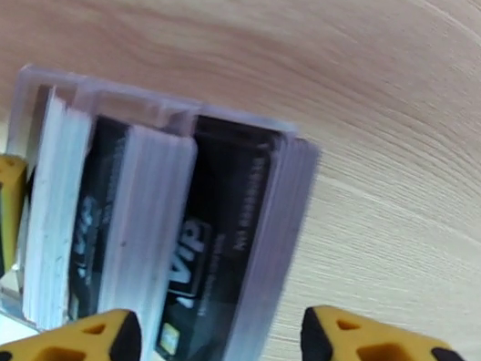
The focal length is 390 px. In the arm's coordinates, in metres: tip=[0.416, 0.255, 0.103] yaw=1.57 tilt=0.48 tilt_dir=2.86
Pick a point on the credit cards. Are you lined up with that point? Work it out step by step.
Credit cards: pixel (228, 215)
Where the gripper would land: (214, 298)
Offset right in the picture ≈ 0.005 m
Offset up in the picture ≈ 0.026 m
Picture right, in the arm's axes = (cos(yaw), sin(yaw)) = (cos(1.57), sin(1.57)) = (0.001, 1.000)
Picture up, in the arm's axes = (-sin(yaw), cos(yaw)) = (-1.000, 0.001)
Move = offset right · picture right + offset up · picture up = 0.005 · (0.001, 1.000) + 0.026 · (-1.000, 0.001) = (-0.026, 0.005) m
New position = tip + move = (0.416, 0.255) + (-0.026, 0.005) = (0.390, 0.260) m
Length of the move = √((-0.026)² + 0.005²) = 0.026 m
Lined up (within 0.02 m)? 0.026 ≥ 0.02, so no
